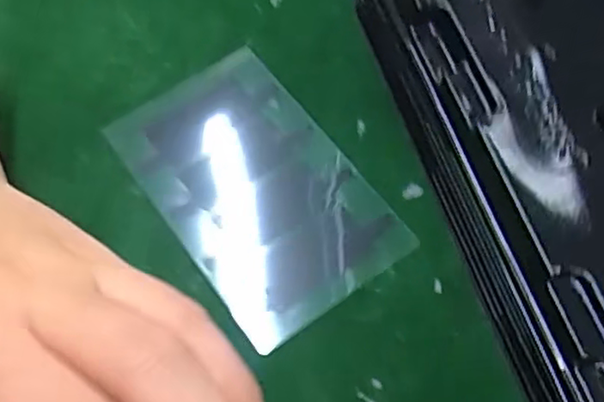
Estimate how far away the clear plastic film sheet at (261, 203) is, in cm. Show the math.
Endpoints: (183, 81), (341, 302)
Real span ≈ 8.9 cm
Span in the image = sqrt((341 - 183)^2 + (302 - 81)^2) = 272 px
Focal length ≈ 670 px
Distance = focal length * real span / span in the image = 670 * 8.9 / 272 = 21.9 cm
